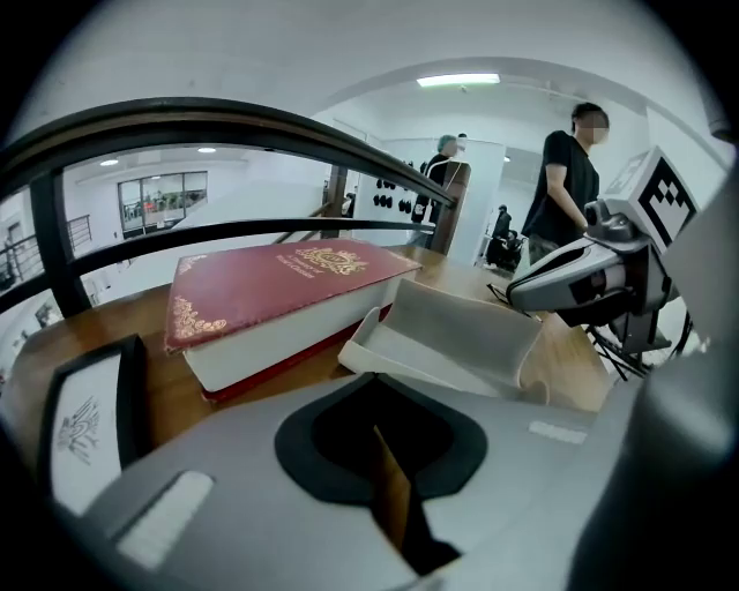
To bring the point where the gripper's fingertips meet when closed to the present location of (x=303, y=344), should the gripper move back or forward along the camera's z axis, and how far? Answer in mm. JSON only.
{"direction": "forward", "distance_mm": 21}

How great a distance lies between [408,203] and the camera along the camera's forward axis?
3.25 metres

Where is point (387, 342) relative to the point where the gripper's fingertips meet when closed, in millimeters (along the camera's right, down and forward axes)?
(6, -6, 49)

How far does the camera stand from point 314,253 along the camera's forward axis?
22.6 cm

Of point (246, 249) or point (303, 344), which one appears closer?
point (303, 344)

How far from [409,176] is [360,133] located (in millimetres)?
3494

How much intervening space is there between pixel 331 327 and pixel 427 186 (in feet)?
2.61

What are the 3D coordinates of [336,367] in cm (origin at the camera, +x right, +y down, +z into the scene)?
(-2.9, 6.2, 13.3)

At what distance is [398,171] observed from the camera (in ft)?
1.69

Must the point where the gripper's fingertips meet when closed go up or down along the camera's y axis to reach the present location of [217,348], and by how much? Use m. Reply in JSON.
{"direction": "up", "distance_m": 0.021}

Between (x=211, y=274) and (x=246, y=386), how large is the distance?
0.337ft

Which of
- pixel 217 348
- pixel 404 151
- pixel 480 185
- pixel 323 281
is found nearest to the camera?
pixel 217 348

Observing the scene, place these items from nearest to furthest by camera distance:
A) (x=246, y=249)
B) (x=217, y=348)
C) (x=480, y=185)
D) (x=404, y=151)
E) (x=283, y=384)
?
(x=217, y=348), (x=283, y=384), (x=246, y=249), (x=480, y=185), (x=404, y=151)

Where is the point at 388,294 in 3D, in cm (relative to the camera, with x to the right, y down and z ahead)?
(1.9, 0.4, 20.8)

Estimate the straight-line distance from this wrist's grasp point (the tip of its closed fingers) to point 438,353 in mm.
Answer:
67

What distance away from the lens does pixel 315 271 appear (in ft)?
0.56

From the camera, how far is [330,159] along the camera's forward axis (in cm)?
34.7

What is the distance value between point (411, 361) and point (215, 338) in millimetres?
142

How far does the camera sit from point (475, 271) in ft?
1.55

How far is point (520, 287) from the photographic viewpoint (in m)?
0.13

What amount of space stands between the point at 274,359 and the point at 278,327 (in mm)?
29

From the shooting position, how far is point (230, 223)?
0.870 feet

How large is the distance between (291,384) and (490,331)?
17.2 centimetres

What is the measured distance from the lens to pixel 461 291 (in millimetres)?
317

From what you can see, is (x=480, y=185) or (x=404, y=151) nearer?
(x=480, y=185)

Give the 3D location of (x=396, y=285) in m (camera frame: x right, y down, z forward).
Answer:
(0.030, -0.007, 0.215)

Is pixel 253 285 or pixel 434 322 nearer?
pixel 253 285
